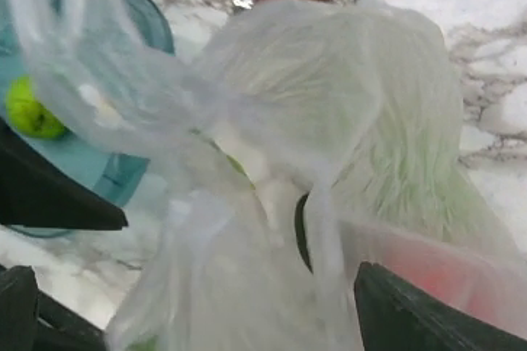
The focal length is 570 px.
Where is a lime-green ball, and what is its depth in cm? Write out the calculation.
Pixel: (29, 115)
Edges: (10, 86), (47, 138)
Apparent size = √((47 - 10)² + (138 - 86)²) = 64 px
True size ≈ 6.4 cm
Depth = focal length · true size / apparent size = 570 · 6.4 / 64 = 57.0 cm
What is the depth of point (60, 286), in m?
0.588
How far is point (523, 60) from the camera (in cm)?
46.1
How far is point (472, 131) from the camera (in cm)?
46.4
